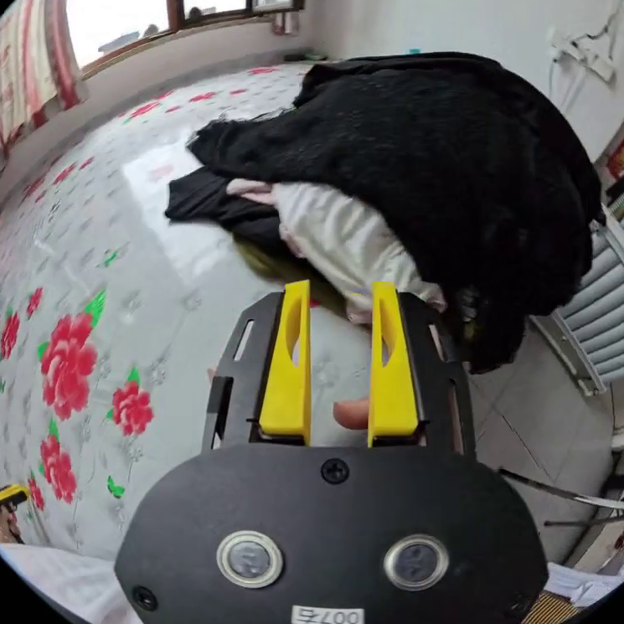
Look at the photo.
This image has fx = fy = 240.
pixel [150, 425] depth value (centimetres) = 29.3
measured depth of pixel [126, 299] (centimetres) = 37.4
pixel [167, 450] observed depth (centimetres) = 28.1
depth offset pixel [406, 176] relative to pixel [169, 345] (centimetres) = -10.0
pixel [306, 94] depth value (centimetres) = 45.0
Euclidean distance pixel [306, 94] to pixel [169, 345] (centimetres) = 65.5
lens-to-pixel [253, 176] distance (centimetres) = 40.6
